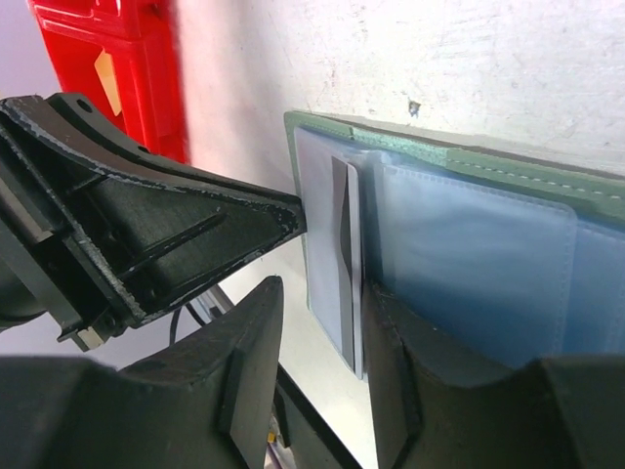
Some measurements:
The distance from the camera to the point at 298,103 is 179 millimeters.
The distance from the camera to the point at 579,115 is 80 millimeters.
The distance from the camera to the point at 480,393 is 42 millimeters.
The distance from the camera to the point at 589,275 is 83 millimeters.
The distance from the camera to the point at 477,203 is 104 millimeters.
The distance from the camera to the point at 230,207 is 179 millimeters.
